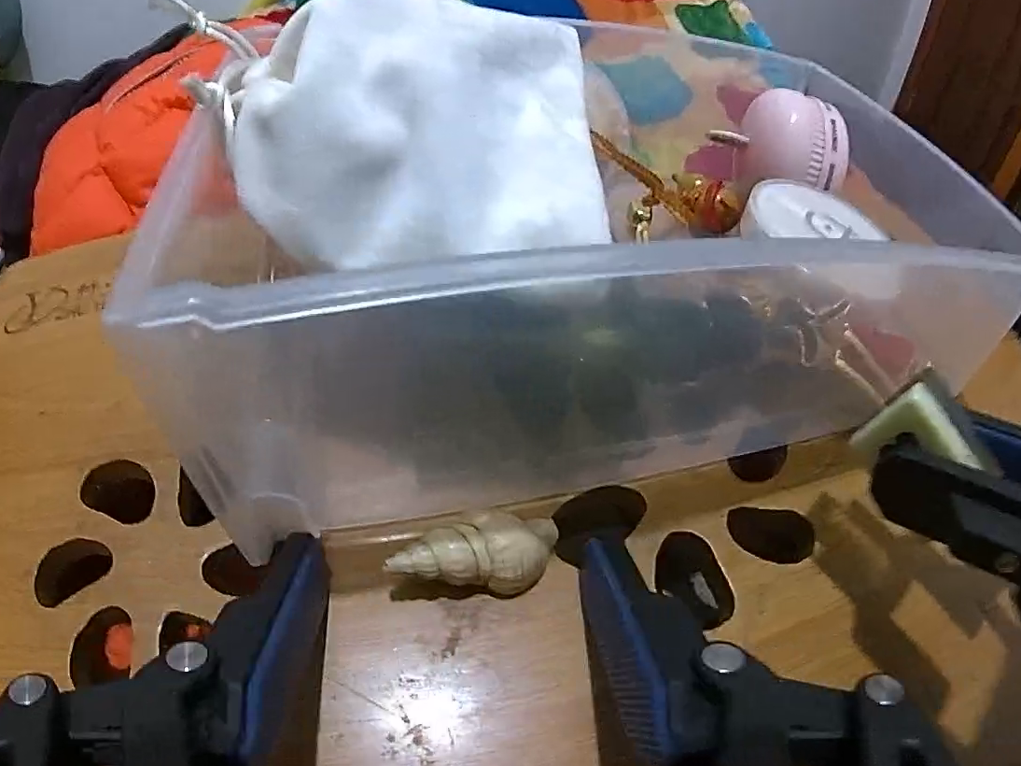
Q1. Which way in the image, up or down, should the robot move the white drawstring pouch to put it at the cream spiral seashell?
A1. Down.

Q2. Considering the gripper fingers open to 30 mm, is the cream spiral seashell too wide to fit between them? (yes/no)
A2. No.

